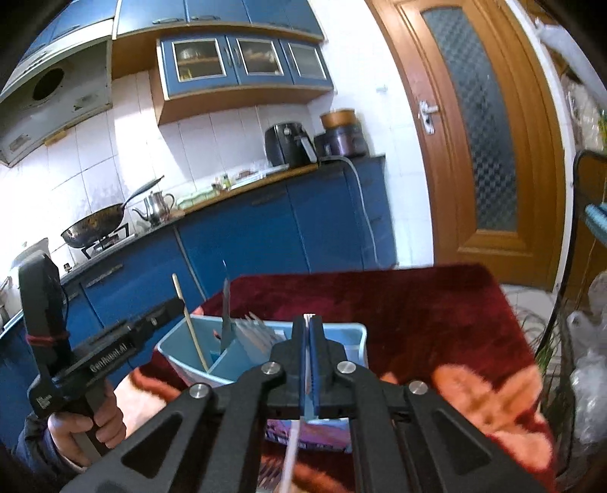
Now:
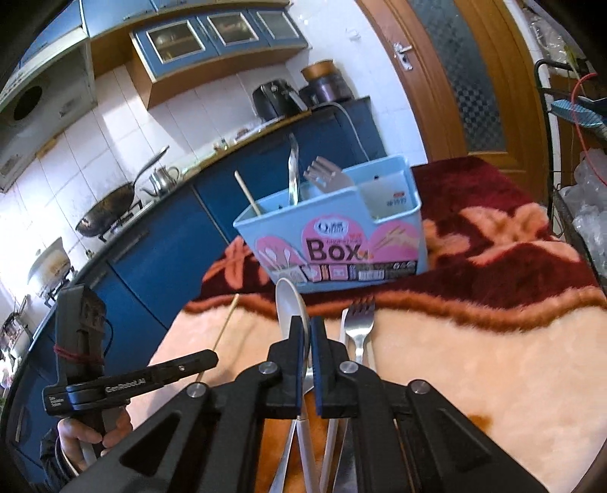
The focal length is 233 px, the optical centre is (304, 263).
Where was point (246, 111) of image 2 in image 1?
[257, 148]
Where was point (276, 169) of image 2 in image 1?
[268, 223]
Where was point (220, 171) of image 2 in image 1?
[208, 217]
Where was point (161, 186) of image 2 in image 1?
[154, 211]
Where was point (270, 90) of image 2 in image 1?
[283, 132]
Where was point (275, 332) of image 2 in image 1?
hidden
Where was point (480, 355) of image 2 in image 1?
out of view
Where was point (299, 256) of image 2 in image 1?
hidden
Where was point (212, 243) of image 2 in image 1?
[186, 291]
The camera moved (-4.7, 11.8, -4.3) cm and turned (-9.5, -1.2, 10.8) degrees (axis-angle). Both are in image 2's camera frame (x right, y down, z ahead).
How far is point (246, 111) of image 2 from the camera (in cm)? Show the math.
Match in image 1: (257, 148)
Lens distortion: too large to triangulate
Depth by eye: about 122.6 cm
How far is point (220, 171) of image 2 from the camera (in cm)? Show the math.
Match in image 1: (208, 217)
Lens distortion: too large to triangulate
Depth by eye: about 74.3 cm
